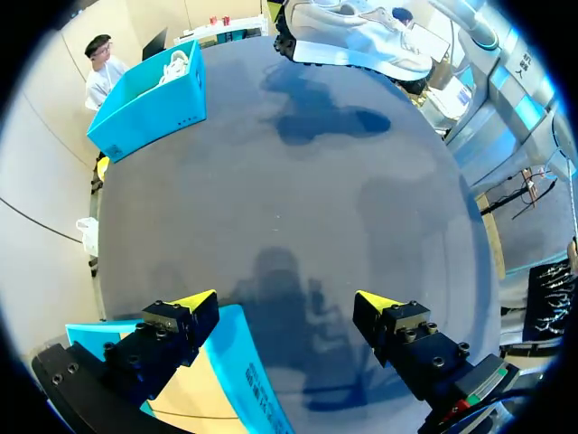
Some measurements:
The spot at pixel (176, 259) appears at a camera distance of 11.2 inches.
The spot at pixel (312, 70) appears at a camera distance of 18.5 inches.
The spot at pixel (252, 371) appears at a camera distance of 7.3 inches.
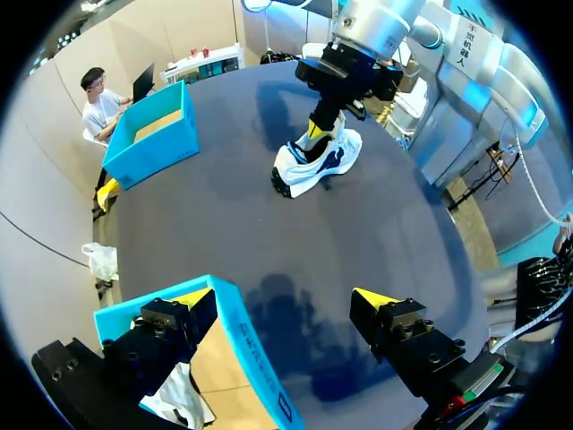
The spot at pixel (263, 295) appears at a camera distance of 14.0 inches.
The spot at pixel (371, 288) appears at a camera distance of 14.1 inches.
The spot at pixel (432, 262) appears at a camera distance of 14.8 inches.
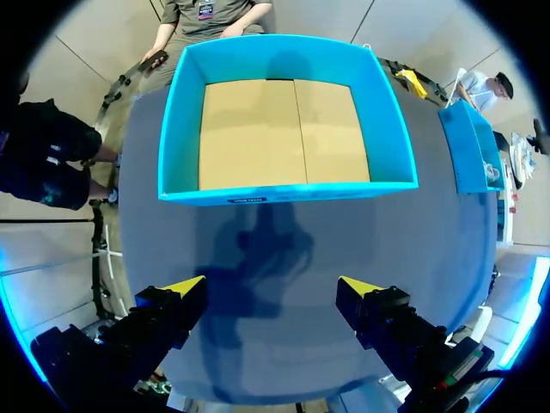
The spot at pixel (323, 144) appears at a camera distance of 13.7 inches.
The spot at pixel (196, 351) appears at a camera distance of 13.0 inches.
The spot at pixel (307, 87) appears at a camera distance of 13.8 inches.
